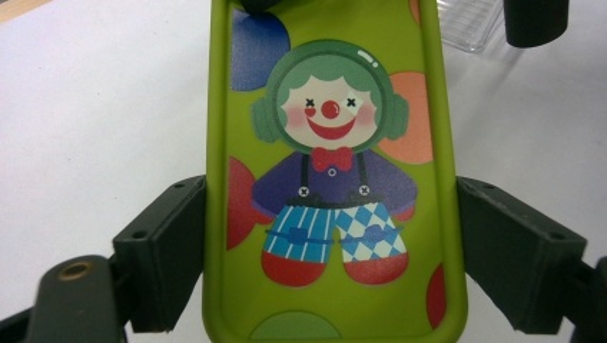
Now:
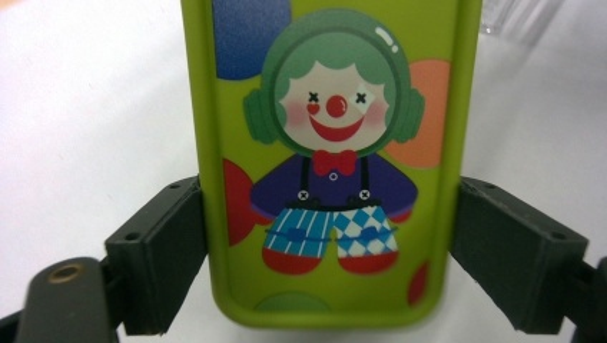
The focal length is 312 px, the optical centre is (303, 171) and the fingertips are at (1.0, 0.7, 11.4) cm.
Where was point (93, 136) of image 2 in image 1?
[100, 140]
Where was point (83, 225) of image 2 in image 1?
[89, 225]
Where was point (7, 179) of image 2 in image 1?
[18, 180]
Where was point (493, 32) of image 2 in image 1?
[476, 50]
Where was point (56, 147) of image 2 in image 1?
[65, 151]
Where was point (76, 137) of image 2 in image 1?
[84, 141]
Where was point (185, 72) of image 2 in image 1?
[188, 82]
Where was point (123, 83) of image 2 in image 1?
[129, 91]
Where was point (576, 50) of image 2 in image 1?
[552, 68]
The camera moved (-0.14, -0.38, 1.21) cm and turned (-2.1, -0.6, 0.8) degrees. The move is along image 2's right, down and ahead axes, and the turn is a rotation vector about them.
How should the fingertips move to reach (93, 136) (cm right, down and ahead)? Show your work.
In image 1: (100, 140)
Lens distortion: small
Without the rotation = (100, 140) rotated by (2.1, 0.6, -0.8) degrees = (103, 131)
Parallax in x = 103 - 93 = 10 px
Pixels from centre = 103 - 303 = -200 px
Depth = (focal length * move right - pixels from centre * move ahead) / parallax = (312 * (-0.14) - (-200) * 1.21) / 10 = (-43.68 - (-242)) / 10 = 198.32 / 10 = 19.8 cm
Right of the camera: about -13.5 cm
Down from the camera: about -2.3 cm
From the fingertips = (right, down, depth) - fingertips = (-13.5, -2.3, 19.8) - (1.0, 0.7, 11.4) = (-14.5, -3.0, 8.4) cm
Would the fingertips close on that exact spot? no
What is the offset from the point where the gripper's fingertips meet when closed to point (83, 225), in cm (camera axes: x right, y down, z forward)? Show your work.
In image 1: (89, 225)
Lens distortion: small
Without the rotation = (89, 225) rotated by (2.1, 0.6, -0.8) degrees = (96, 216)
Parallax in x = 96 - 83 = 13 px
Pixels from centre = 96 - 303 = -207 px
Depth = (focal length * move right - pixels from centre * move ahead) / parallax = (312 * (-0.14) - (-207) * 1.21) / 13 = (-43.68 - (-250.47)) / 13 = 206.79 / 13 = 15.9 cm
Right of the camera: about -11.4 cm
Down from the camera: about 2.7 cm
From the fingertips = (right, down, depth) - fingertips = (-11.4, 2.7, 15.9) - (1.0, 0.7, 11.4) = (-12.4, 2.0, 4.5) cm
Would the fingertips close on that exact spot? no
